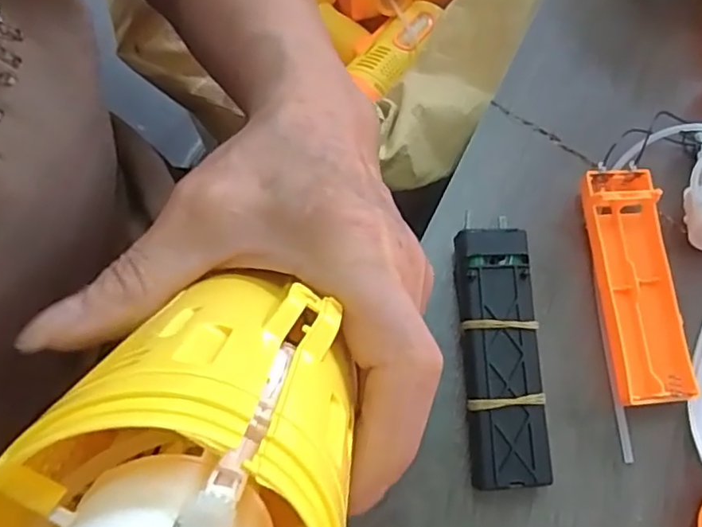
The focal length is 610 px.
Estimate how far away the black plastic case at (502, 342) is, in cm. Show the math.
Opposite edges: (488, 228), (511, 489)
Physical size ≈ 11.5 cm
Size in the image = √((511 − 488)² + (489 − 228)²) = 262 px
Depth = focal length × physical size ÷ size in the image = 610 × 11.5 ÷ 262 = 26.8 cm
